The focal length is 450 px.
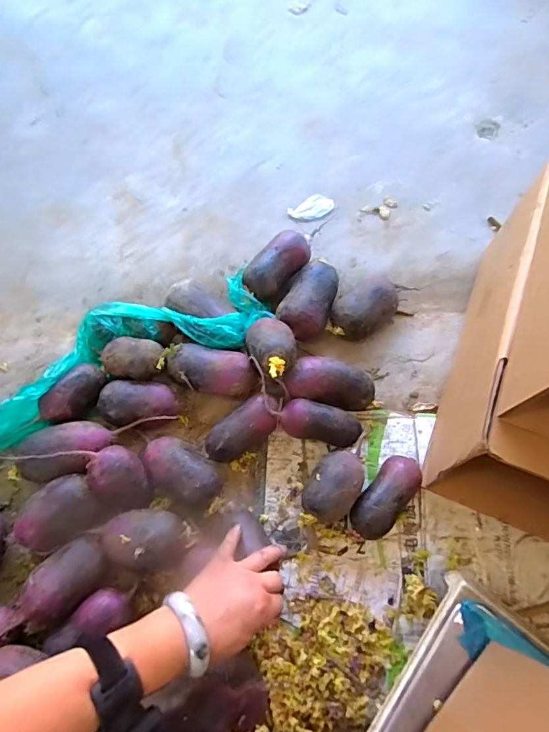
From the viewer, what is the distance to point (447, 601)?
1.625ft

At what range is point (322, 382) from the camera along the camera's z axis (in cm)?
59.4

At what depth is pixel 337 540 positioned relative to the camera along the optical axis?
57.5 cm

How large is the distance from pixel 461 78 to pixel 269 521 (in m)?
0.912

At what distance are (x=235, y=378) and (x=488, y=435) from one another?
31.0cm

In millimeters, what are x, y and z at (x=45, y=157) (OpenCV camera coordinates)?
(-399, -364, 790)

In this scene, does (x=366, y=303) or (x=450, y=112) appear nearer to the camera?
(x=366, y=303)

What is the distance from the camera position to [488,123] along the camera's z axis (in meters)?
0.855

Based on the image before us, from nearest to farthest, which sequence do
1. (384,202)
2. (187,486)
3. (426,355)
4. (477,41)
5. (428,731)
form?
(428,731), (187,486), (426,355), (384,202), (477,41)

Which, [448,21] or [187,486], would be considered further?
[448,21]

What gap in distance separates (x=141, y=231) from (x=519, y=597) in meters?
0.748

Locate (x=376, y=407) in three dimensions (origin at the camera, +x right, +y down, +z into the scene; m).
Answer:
(0.143, 0.058, 0.632)

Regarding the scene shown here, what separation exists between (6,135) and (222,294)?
1.658ft

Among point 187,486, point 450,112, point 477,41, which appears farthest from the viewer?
point 477,41

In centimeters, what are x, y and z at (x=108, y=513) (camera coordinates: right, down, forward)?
(-20.0, 17.8, 54.6)

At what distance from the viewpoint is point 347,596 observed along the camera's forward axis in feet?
1.814

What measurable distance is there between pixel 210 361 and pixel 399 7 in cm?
92.2

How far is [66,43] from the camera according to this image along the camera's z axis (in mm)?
897

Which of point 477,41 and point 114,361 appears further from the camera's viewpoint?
point 477,41

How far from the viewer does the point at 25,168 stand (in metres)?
0.778

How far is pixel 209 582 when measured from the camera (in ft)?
1.441

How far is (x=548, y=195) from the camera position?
1.731 feet

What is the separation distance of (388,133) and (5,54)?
2.454 feet
